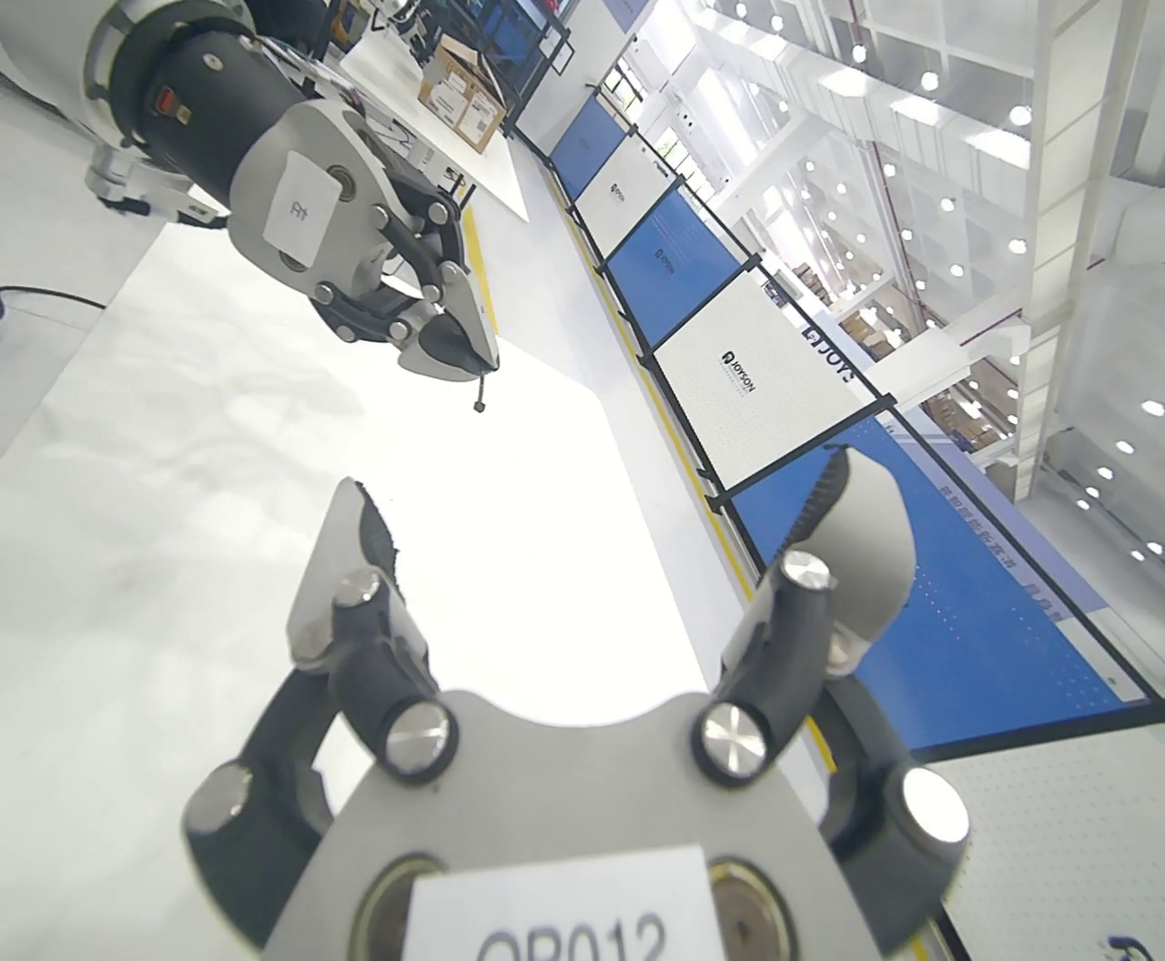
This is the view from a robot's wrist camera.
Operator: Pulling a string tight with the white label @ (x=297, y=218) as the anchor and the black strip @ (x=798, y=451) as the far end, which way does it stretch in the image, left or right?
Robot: right
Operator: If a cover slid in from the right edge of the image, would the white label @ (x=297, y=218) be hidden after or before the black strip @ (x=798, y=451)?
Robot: after
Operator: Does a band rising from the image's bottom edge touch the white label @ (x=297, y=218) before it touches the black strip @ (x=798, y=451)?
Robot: no
